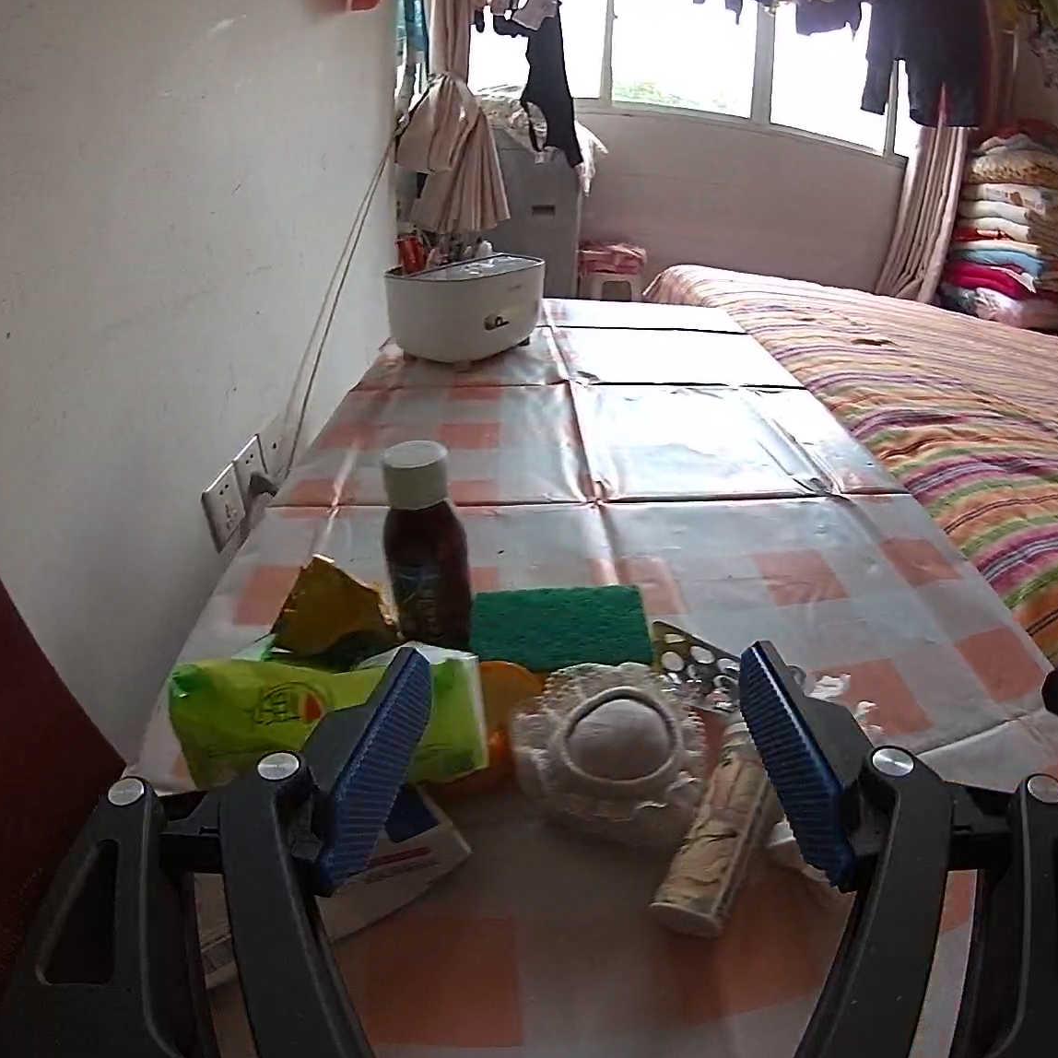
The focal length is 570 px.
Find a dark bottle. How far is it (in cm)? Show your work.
Position in the image: (424, 534)
Edges: (384, 550), (465, 542)
Size in the image = √((465 − 384)² + (550 − 542)²) = 81 px
True size ≈ 4.0 cm
Distance = focal length × true size / size in the image = 570 × 4.0 / 81 = 28.1 cm
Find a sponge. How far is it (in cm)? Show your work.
Position in the image: (546, 630)
Edges: (471, 635), (646, 627)
Size in the image = √((646 − 471)² + (635 − 627)²) = 175 px
True size ≈ 8.7 cm
Distance = focal length × true size / size in the image = 570 × 8.7 / 175 = 28.3 cm
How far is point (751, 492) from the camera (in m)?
0.46
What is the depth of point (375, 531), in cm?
38.6
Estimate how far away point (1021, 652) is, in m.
0.29
